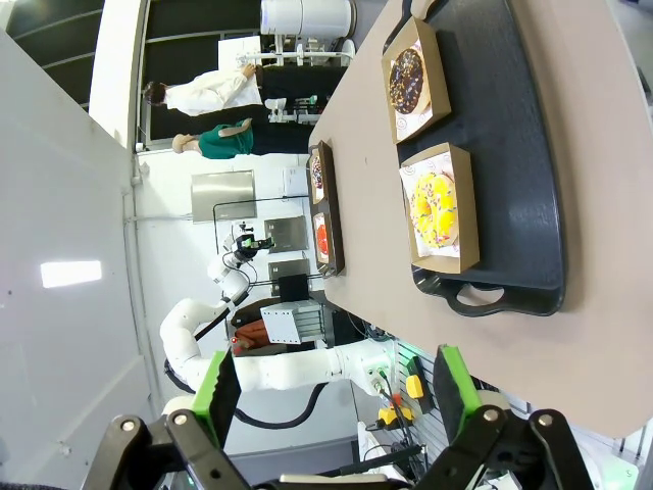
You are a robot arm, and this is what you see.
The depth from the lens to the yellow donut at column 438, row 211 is 16.7 in.
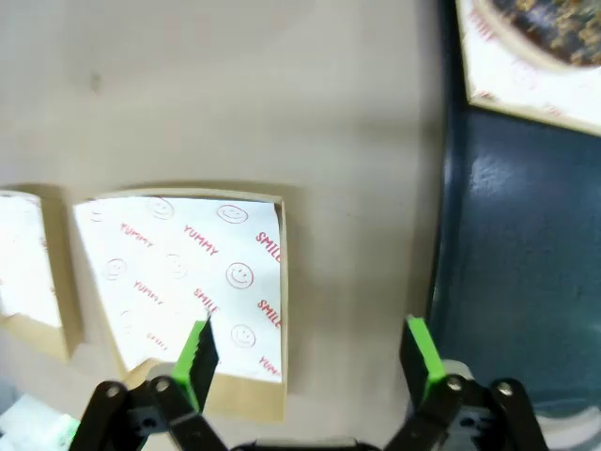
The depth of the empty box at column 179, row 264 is 8.4 in.
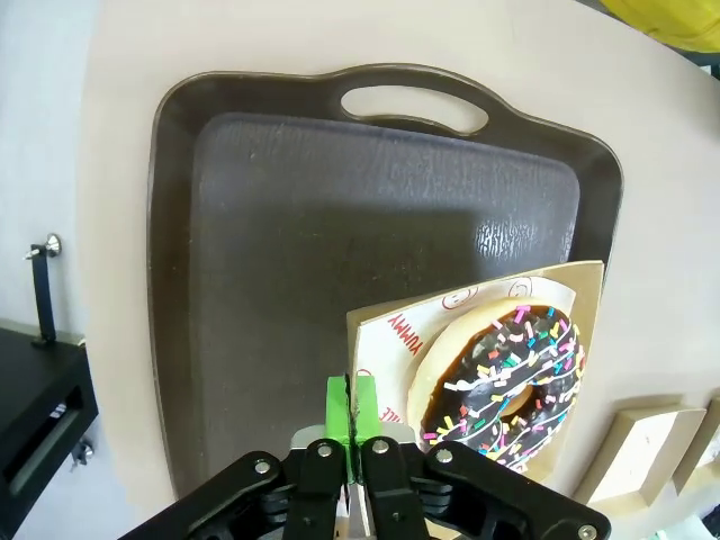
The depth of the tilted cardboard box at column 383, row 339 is 5.8 in.
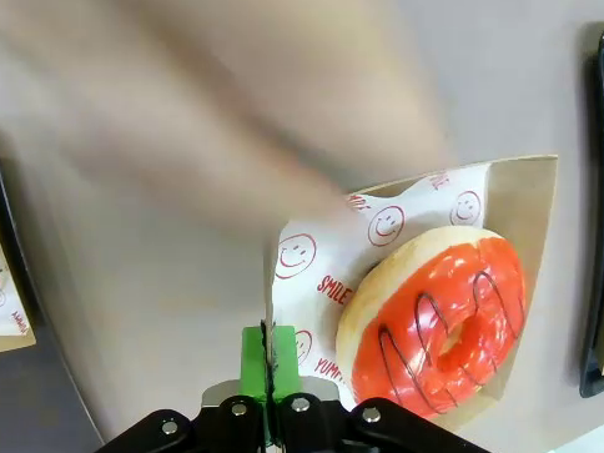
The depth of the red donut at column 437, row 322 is 6.5 in.
